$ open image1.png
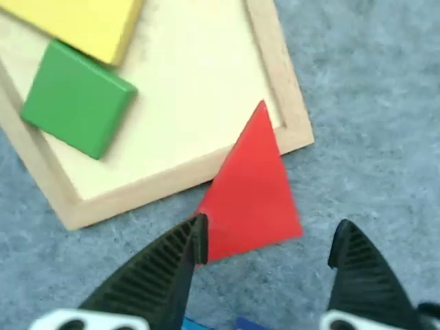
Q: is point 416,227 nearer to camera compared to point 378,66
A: No
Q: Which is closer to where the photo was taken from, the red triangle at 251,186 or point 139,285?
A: Point 139,285
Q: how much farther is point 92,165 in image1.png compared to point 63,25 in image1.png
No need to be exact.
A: 3 cm
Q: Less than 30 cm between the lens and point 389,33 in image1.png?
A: Yes
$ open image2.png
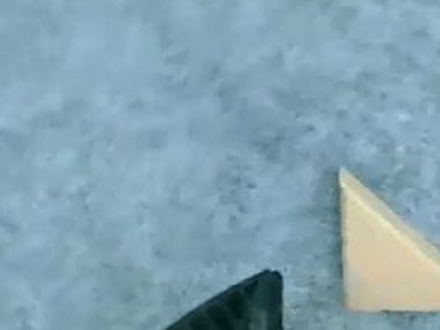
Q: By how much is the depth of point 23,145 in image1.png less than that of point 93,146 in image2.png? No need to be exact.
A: 3 cm
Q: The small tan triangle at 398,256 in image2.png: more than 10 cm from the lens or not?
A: Yes
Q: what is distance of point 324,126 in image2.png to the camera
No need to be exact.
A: 15 cm
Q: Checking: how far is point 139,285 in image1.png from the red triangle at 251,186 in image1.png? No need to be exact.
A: 6 cm
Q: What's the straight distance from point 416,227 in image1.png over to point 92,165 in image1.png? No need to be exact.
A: 15 cm
